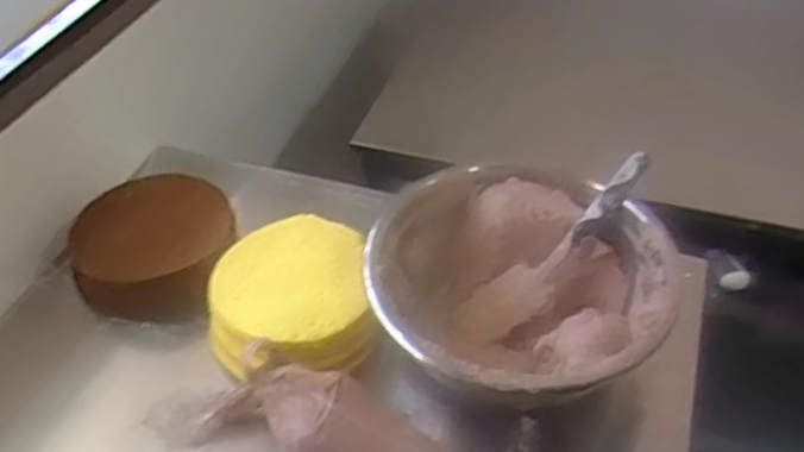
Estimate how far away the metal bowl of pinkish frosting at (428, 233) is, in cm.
72.2
